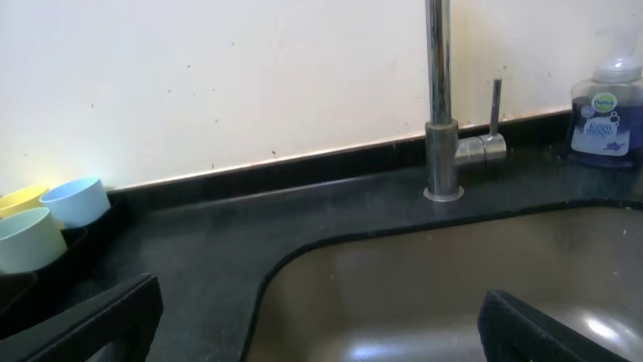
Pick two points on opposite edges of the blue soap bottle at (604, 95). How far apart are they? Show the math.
Actual size ≈ 18.2 cm
Edge pixels: (604, 29), (604, 166)
Size in pixels = 166 - 29 = 137 px
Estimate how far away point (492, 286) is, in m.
0.400
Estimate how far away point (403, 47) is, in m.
0.442
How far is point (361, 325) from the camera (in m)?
0.421
